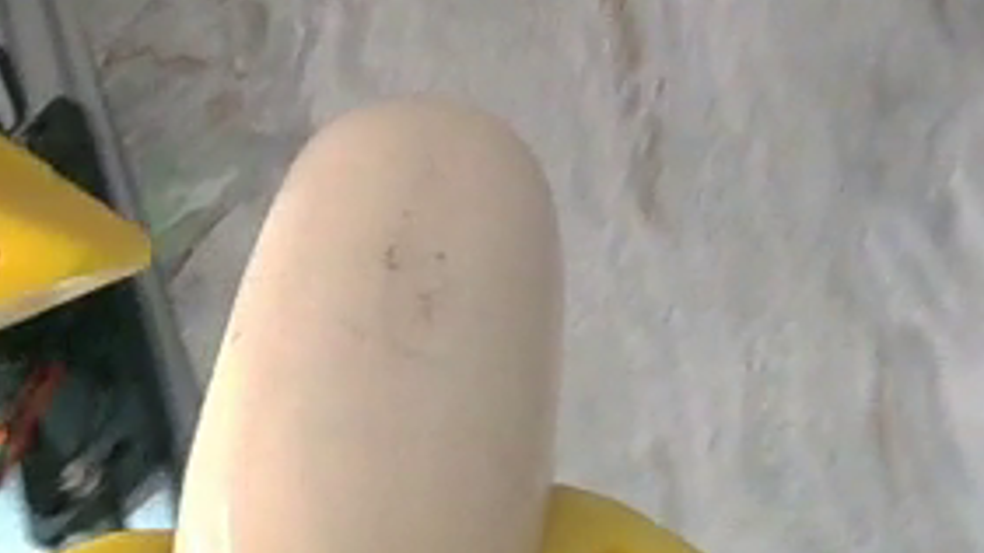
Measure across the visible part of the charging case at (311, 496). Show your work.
True span ≈ 2.2 cm
Endpoints: (187, 472), (541, 541)
Span in the image = √((541 − 187)² + (541 − 472)²) = 361 px
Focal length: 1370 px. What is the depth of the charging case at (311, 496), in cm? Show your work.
Distance = focal length × true span ÷ span in the image = 1370 × 2.2 ÷ 361 = 8.3 cm
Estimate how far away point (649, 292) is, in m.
0.37
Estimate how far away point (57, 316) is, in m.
0.52
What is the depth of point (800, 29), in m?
0.37
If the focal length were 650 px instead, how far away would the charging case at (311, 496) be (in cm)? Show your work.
Distance = focal length × true span ÷ span in the image = 650 × 2.2 ÷ 361 = 4.0 cm
